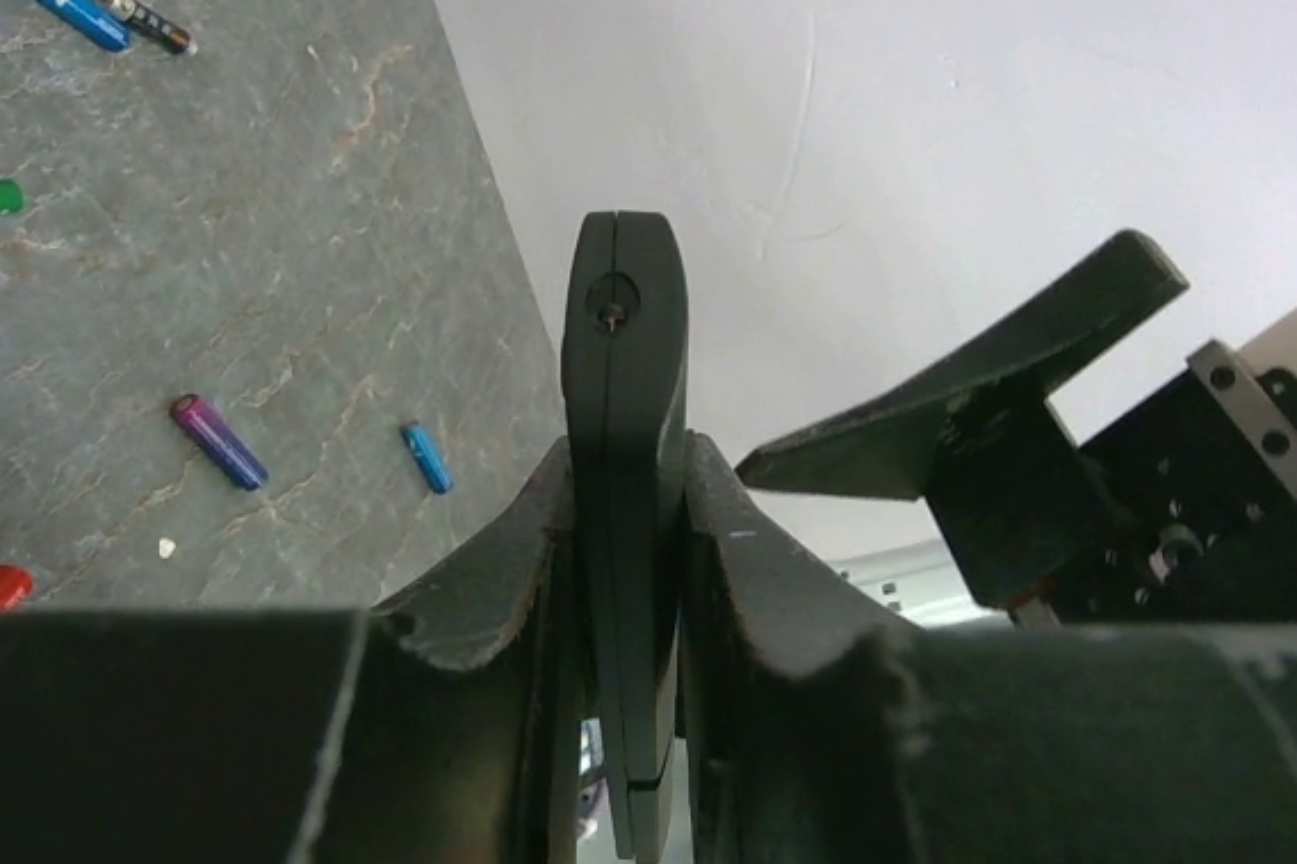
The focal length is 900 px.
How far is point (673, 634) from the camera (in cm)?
12.6
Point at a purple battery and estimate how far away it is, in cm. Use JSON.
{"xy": [190, 409], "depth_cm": 30.4}
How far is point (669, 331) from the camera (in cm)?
9.6
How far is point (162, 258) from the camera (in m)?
0.32
